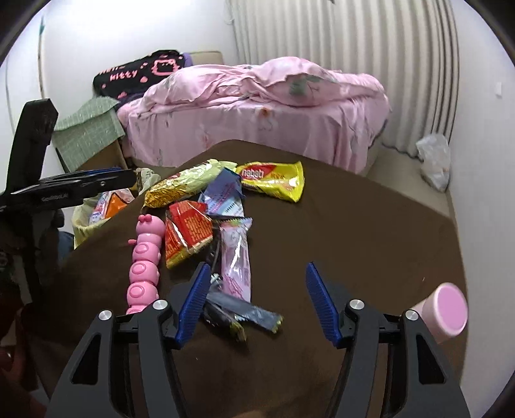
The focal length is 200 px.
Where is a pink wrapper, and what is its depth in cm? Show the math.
Position in the image: (233, 231)
Endpoints: (221, 259), (248, 259)
Size in the image = 248 - 221 = 27 px
Physical size ~ 2.7 cm
Distance from the camera = focal length * physical size / size in the image = 200 * 2.7 / 27 = 20.0 cm
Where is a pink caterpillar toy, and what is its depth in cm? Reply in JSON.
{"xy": [144, 273], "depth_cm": 16.5}
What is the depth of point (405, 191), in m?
1.124
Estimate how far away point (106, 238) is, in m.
0.223
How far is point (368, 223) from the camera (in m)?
0.252
